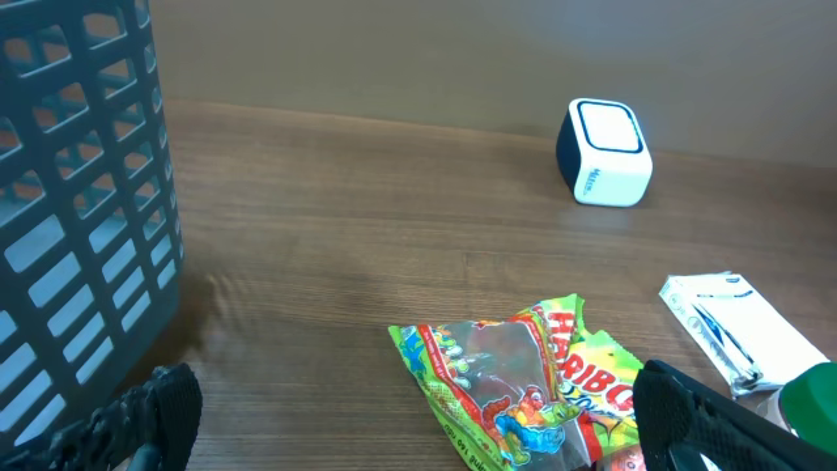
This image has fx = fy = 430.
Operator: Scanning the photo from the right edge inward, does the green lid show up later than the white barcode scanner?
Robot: No
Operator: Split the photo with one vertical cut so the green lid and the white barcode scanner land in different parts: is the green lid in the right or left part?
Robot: Right
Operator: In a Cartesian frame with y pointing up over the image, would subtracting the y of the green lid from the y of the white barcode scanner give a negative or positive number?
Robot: Positive
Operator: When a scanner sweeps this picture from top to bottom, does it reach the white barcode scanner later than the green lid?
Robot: No
